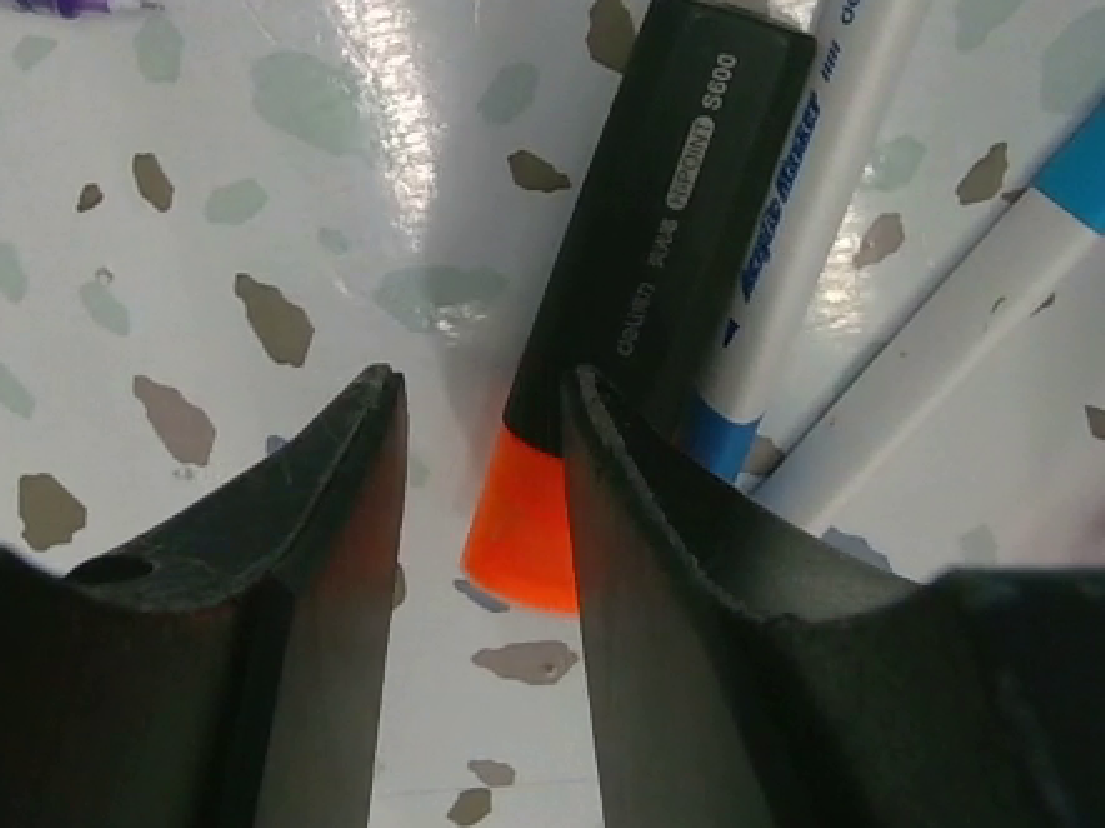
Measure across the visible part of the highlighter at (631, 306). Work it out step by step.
Actual span ≈ 2.6 cm
Edges: (551, 278), (713, 336)
Apparent span = √((713 - 551)² + (336 - 278)²) = 172 px
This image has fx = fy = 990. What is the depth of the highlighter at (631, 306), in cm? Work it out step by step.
Distance = focal length · actual span / apparent span = 990 · 2.6 / 172 = 15.0 cm
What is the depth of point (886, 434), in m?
0.17
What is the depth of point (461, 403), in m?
0.18
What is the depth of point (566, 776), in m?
0.21
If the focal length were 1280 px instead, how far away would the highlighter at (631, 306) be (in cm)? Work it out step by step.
Distance = focal length · actual span / apparent span = 1280 · 2.6 / 172 = 19.3 cm
